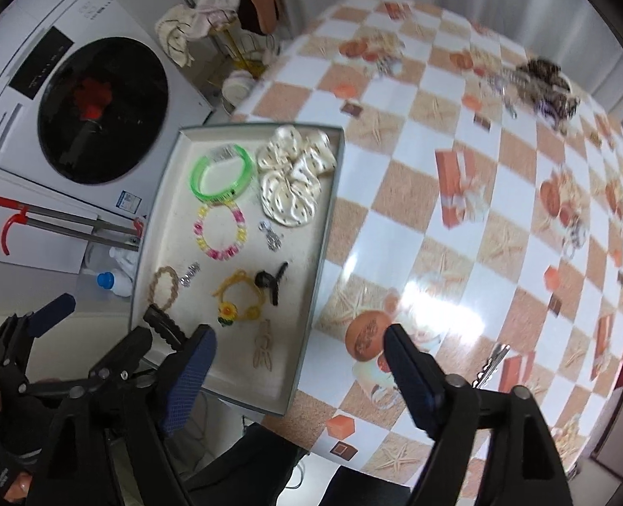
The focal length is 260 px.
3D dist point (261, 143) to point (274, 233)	4.5 in
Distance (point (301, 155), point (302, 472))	40.1 in
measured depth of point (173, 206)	11.7 in
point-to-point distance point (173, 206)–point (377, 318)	10.9 in
